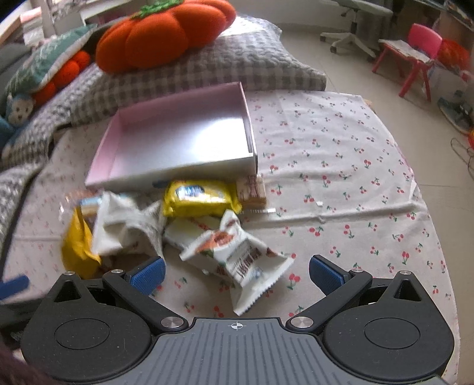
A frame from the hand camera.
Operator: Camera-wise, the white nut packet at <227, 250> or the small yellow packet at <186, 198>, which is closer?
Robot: The white nut packet
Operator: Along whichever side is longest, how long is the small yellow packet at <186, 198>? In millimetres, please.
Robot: 86 millimetres
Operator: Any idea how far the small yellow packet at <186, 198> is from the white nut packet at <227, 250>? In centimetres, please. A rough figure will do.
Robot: 8 centimetres
